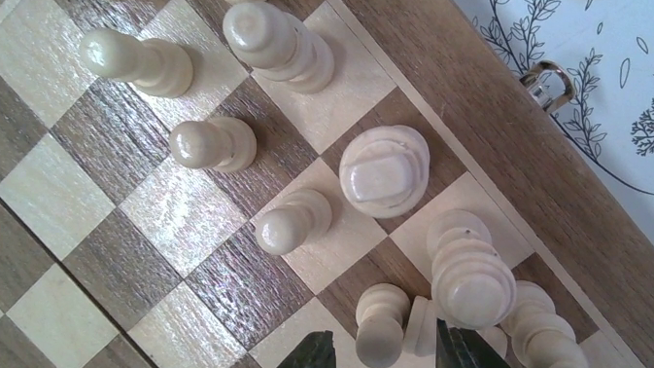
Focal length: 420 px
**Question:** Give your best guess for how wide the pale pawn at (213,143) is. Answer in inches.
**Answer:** 0.5 inches.

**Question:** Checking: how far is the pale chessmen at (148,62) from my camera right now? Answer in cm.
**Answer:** 10.4 centimeters.

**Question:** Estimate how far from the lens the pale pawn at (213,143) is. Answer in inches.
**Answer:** 3.9 inches.

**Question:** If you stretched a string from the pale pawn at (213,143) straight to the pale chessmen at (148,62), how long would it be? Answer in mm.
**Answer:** 28 millimeters.

